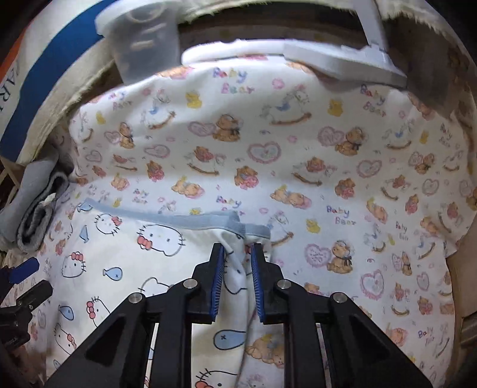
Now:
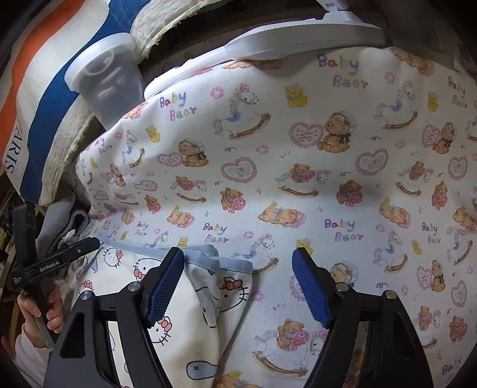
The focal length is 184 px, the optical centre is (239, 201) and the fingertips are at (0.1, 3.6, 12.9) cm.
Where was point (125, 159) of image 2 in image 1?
[144, 119]
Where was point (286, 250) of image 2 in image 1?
[298, 227]
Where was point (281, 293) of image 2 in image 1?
[298, 261]
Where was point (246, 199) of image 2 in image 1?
[259, 179]
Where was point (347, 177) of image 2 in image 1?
[347, 175]
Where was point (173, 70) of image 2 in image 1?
[219, 44]
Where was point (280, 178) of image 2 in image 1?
[297, 166]
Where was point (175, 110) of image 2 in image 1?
[230, 84]
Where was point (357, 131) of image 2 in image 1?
[366, 143]
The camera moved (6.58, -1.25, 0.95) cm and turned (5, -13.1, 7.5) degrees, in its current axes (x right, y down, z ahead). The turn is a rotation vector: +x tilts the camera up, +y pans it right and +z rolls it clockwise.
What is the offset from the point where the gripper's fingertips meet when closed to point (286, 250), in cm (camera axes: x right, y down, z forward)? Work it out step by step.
Same point in image 1: (298, 227)
Lens distortion: small
With the camera's turn undone = (298, 227) rotated by (-5, 13.1, -7.5) degrees = (355, 236)
Disparity in x = 355 - 286 = 69 px
Pixels from centre = 355 - 239 = 116 px
Depth = (focal length * move right - pixels from centre * move ahead) / disparity = (184 * 6.58 - 116 * 0.95) / 69 = (1210.72 - 110.2) / 69 = 1100.52 / 69 = 15.9 cm
Right of the camera ~ 4.3 cm
Down from the camera ~ 4.4 cm
From the fingertips = (right, down, depth) - fingertips = (4.3, 4.4, 15.9) - (0.1, 3.6, 12.9) = (4.2, 0.8, 3.0) cm
Between the fingers? no
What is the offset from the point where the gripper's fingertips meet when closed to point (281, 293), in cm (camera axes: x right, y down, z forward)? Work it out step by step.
Same point in image 1: (298, 261)
Lens distortion: large, but it mostly cancels out here
With the camera's turn undone = (298, 261) rotated by (-5, 13.1, -7.5) degrees = (362, 275)
Disparity in x = 362 - 281 = 81 px
Pixels from centre = 362 - 239 = 123 px
Depth = (focal length * move right - pixels from centre * move ahead) / disparity = (184 * 6.58 - 123 * 0.95) / 81 = (1210.72 - 116.85) / 81 = 1093.87 / 81 = 13.5 cm
Right of the camera ~ 3.5 cm
Down from the camera ~ 7.6 cm
From the fingertips = (right, down, depth) - fingertips = (3.5, 7.6, 13.5) - (0.1, 3.6, 12.9) = (3.4, 4.0, 0.6) cm
Between the fingers? no
